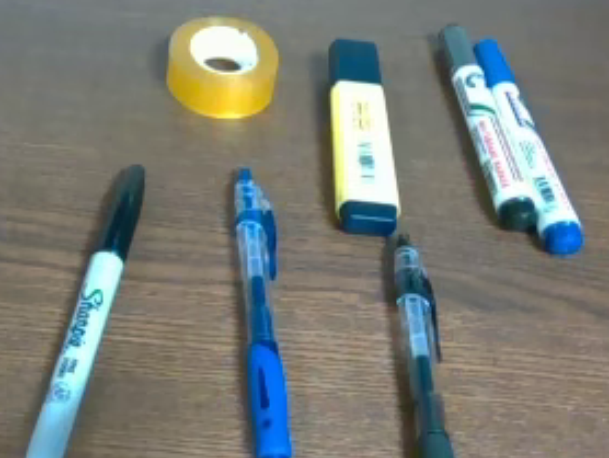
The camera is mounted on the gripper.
Listing them left to right as the camera sees them, which should I name first, the black cap at [125, 191] or the tape roll?
A. the black cap B. the tape roll
A
Does a tool sliding straight from the tape roll to the black cap at [125, 191] move toward the image's right edge?
A. yes B. no
B
Printing this photo line by line beginning at the top, would the tape roll start printing later than the black cap at [125, 191]?
A. yes B. no
B
